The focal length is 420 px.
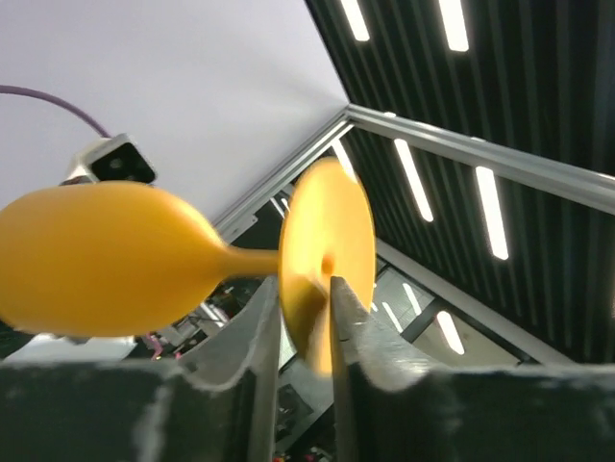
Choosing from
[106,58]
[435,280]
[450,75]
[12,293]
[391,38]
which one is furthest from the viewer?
[435,280]

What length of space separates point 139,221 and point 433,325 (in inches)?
158.67

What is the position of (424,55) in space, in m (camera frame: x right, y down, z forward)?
(0.603, -0.906, 2.131)

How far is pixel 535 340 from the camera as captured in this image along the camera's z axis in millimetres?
3367

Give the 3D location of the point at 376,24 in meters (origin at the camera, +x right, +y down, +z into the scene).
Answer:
(0.375, -1.126, 2.257)

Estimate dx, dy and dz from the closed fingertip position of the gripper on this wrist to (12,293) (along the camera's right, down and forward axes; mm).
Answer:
(-126, 7, 28)

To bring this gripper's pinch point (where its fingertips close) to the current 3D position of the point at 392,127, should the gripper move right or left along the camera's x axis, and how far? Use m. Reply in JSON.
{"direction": "right", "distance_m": 0.154}

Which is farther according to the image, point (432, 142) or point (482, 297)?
point (482, 297)

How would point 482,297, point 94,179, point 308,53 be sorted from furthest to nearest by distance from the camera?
point 482,297, point 308,53, point 94,179

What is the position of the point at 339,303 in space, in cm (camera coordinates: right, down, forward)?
(0.9, 2.0, 11.2)

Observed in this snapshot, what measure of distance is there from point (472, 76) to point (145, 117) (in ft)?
5.837

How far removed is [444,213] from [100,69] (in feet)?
9.687

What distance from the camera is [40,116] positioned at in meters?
0.600

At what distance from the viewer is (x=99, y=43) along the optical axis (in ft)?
1.975

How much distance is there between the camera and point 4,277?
17.6 cm

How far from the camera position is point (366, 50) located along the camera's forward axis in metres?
2.464

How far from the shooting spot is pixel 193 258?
171 millimetres

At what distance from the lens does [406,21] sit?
207.1 centimetres

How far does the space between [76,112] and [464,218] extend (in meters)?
2.852

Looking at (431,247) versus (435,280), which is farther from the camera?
(435,280)

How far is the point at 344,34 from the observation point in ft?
8.311

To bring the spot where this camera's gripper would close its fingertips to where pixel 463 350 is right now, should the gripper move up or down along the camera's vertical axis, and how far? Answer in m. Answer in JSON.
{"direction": "down", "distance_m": 1.043}

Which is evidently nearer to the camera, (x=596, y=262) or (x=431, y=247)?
(x=596, y=262)

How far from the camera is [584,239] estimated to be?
7.365 ft

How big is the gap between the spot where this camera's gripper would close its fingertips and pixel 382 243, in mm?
4439

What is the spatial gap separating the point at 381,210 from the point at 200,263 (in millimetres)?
3967

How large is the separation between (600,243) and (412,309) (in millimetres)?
2049
